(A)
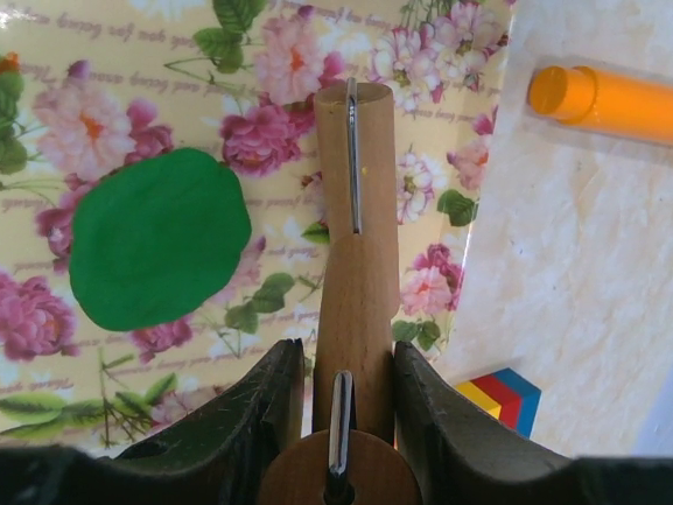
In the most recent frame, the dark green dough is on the left.
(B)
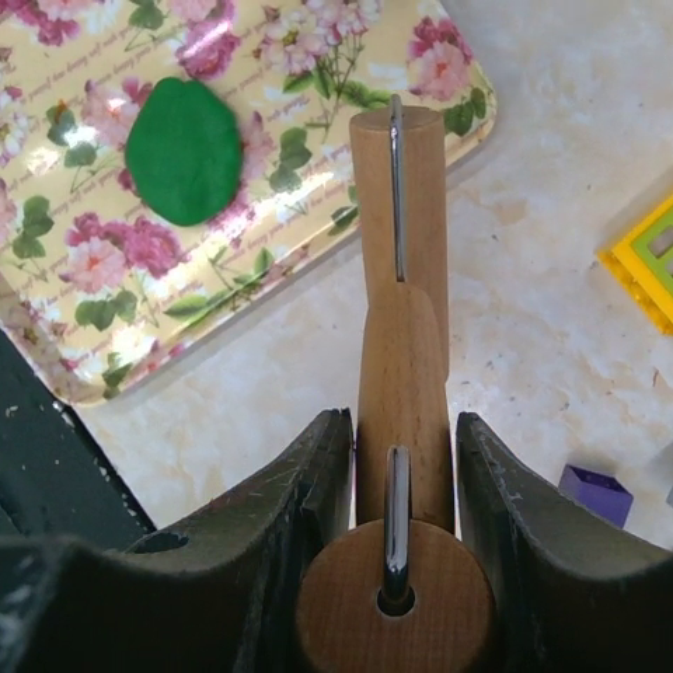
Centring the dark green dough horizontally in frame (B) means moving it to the right.
